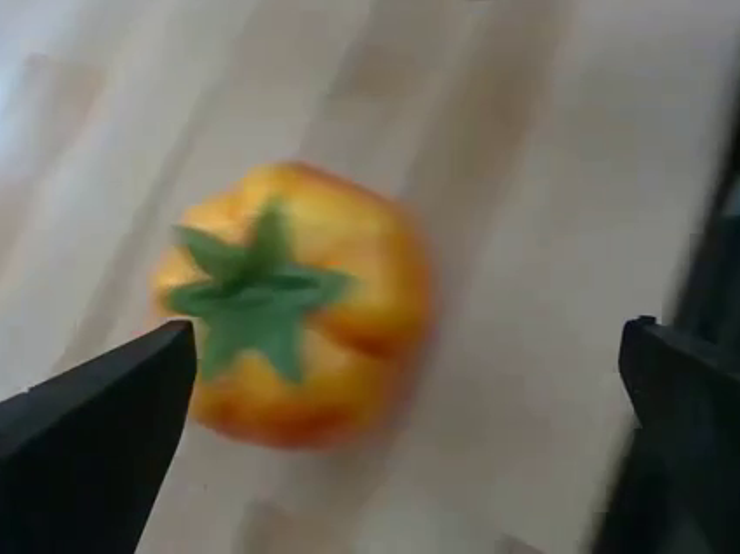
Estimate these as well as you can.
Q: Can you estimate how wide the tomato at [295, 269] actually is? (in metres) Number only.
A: 0.072
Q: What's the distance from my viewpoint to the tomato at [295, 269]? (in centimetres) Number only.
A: 13.7
